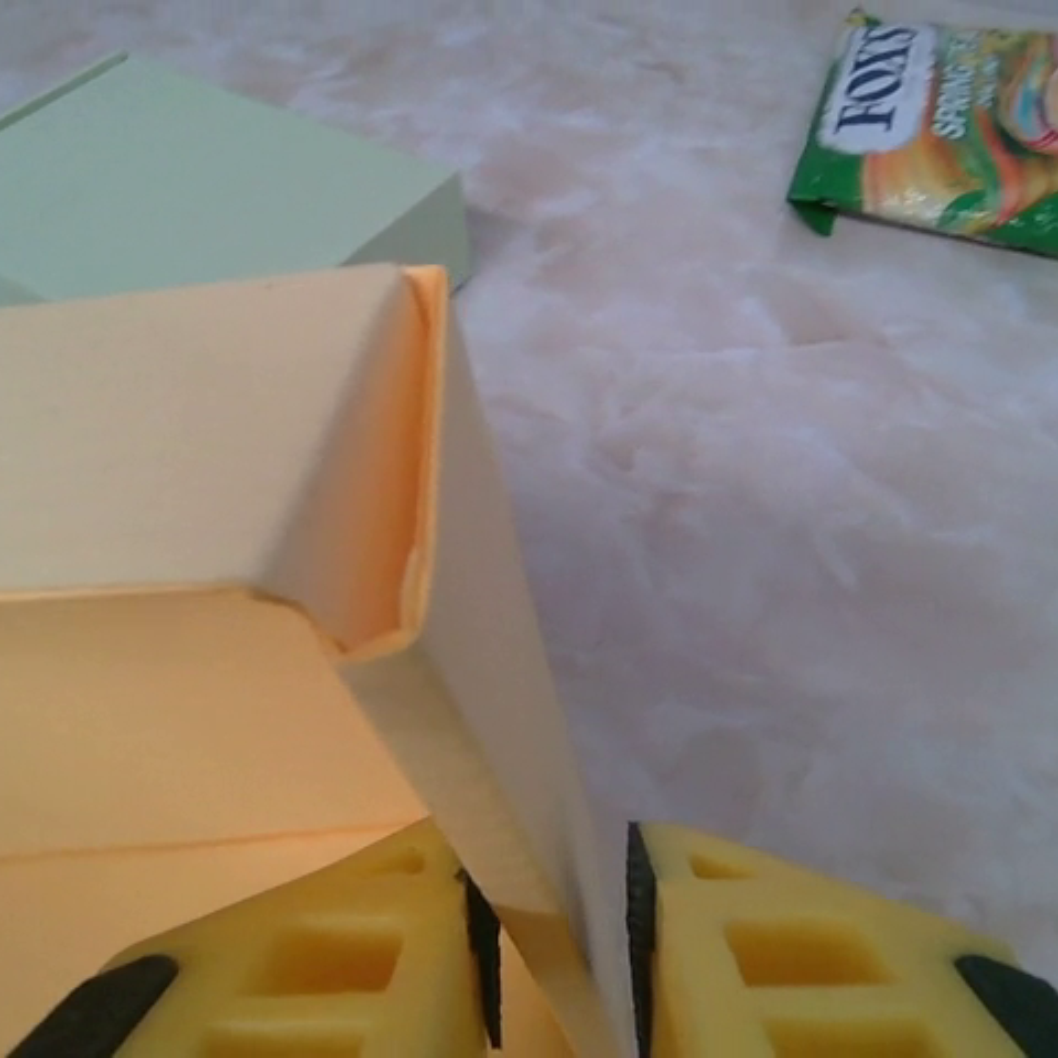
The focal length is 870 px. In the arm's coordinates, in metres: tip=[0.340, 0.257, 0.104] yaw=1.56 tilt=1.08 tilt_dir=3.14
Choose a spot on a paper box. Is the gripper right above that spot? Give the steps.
Paper box: at (115, 527)
Going straight down, the gripper lands at: (582, 1004)
Offset right in the image ~ -0.027 m
Offset up in the image ~ 0.006 m
Image right, in the arm's axes = (cos(yaw), sin(yaw)) = (cos(1.56), sin(1.56)) = (0.011, 1.000)
Image up, in the arm's axes = (-sin(yaw), cos(yaw)) = (-1.000, 0.011)
Move = offset right * image right + offset up * image up = -0.027 * (0.011, 1.000) + 0.006 * (-1.000, 0.011) = (-0.006, -0.027) m
Goal = tip + move = (0.340, 0.257) + (-0.006, -0.027) = (0.334, 0.230) m
Length of the move = sqrt((-0.006)**2 + (-0.027)**2) = 0.028 m
Lined up (within 0.02 m)? 0.028 >= 0.02, so no
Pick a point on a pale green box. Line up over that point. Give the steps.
Pale green box: at (139, 177)
Going straight down, the gripper lands at: (582, 1004)
Offset right in the image ~ -0.131 m
Offset up in the image ~ 0.220 m
Image right, in the arm's axes = (cos(yaw), sin(yaw)) = (cos(1.56), sin(1.56)) = (0.011, 1.000)
Image up, in the arm's axes = (-sin(yaw), cos(yaw)) = (-1.000, 0.011)
Move = offset right * image right + offset up * image up = -0.131 * (0.011, 1.000) + 0.220 * (-1.000, 0.011) = (-0.221, -0.129) m
Goal = tip + move = (0.340, 0.257) + (-0.221, -0.129) = (0.119, 0.128) m
Length of the move = sqrt((-0.221)**2 + (-0.129)**2) = 0.256 m
Lined up before the move (within 0.02 m)? 0.256 >= 0.02, so no
